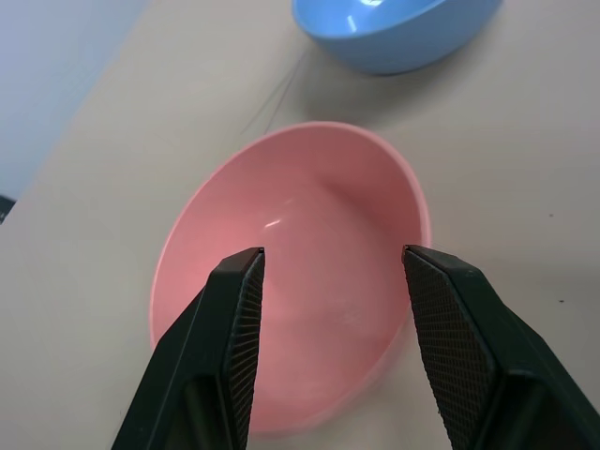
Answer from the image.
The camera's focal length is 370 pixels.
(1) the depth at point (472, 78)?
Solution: 7.6 inches
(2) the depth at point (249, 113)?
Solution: 11.3 inches
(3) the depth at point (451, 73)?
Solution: 8.0 inches
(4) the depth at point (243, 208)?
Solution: 8.6 inches
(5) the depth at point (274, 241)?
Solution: 8.5 inches
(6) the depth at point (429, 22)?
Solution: 7.0 inches
